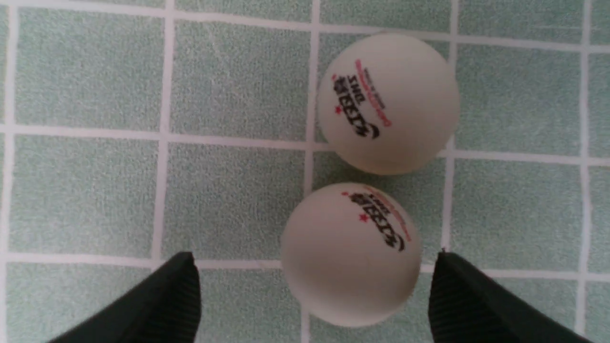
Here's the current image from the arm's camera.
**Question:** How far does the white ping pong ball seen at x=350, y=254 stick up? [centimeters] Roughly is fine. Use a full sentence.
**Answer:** As it sits, the white ping pong ball seen at x=350, y=254 is 4cm tall.

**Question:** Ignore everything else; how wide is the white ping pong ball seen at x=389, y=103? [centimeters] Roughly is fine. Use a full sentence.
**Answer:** Edge to edge, the white ping pong ball seen at x=389, y=103 spans 4cm.

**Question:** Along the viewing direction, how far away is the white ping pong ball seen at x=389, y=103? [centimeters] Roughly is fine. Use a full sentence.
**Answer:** The estimated depth of the white ping pong ball seen at x=389, y=103 from the camera is 11cm.

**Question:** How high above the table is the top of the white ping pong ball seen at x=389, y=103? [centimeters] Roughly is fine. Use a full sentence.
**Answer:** Measured up from the table, the highest point of the white ping pong ball seen at x=389, y=103 is at 4cm.

